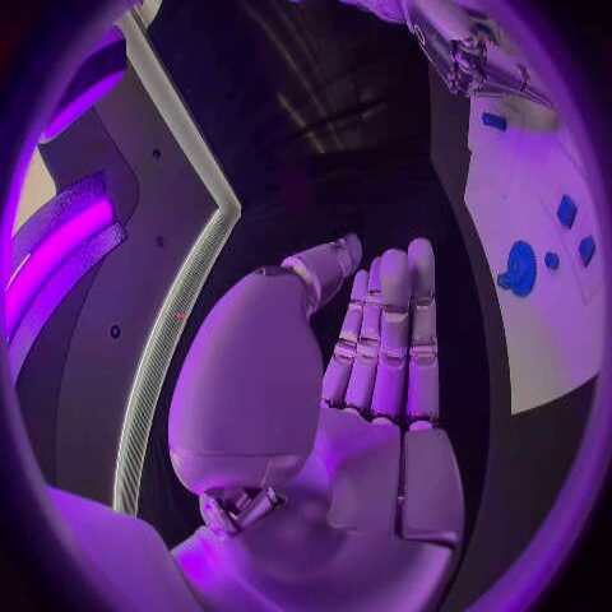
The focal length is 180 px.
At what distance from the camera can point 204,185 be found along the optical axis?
1.653m

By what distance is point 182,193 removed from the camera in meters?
1.434

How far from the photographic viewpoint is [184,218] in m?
1.479

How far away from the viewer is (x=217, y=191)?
1.798 meters

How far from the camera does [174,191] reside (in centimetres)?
134.2
